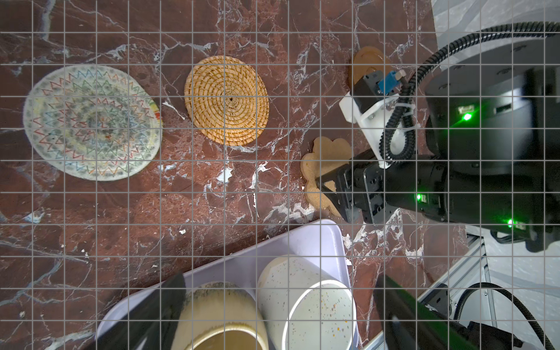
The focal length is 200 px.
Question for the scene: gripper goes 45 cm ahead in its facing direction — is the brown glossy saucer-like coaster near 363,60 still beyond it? no
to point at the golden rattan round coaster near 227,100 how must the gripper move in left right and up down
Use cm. left by 6.3 cm, then up by 5.5 cm
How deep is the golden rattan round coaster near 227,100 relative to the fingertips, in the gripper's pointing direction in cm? about 20.2 cm
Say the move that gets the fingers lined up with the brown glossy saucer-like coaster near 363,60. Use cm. right by 15.4 cm, then up by 10.0 cm
